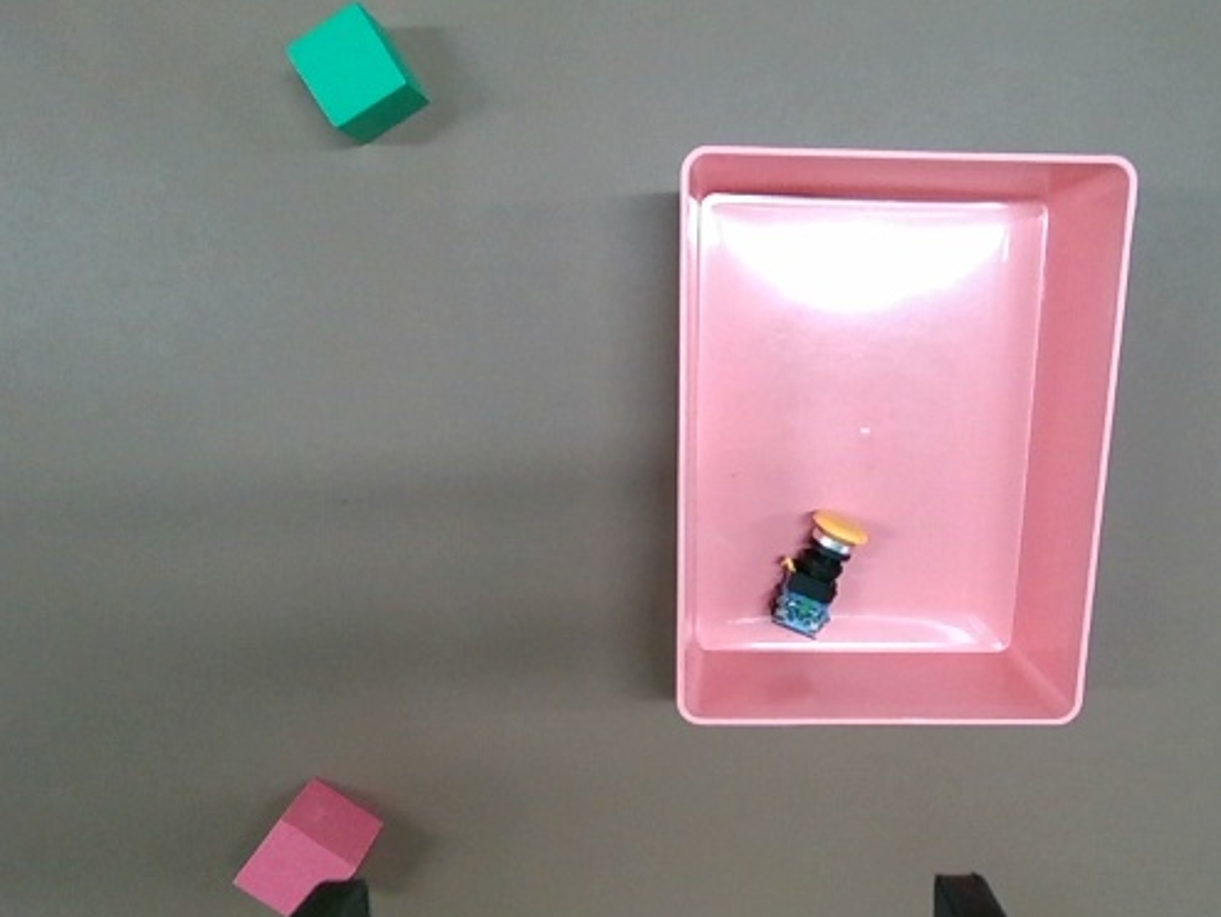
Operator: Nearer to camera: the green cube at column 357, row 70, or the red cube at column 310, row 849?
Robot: the green cube
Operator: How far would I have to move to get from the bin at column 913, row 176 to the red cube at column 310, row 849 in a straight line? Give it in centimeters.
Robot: approx. 56.3 centimetres
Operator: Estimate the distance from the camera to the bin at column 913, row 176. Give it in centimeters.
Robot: approx. 54.1 centimetres
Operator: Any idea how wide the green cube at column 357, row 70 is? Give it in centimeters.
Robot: approx. 5.4 centimetres
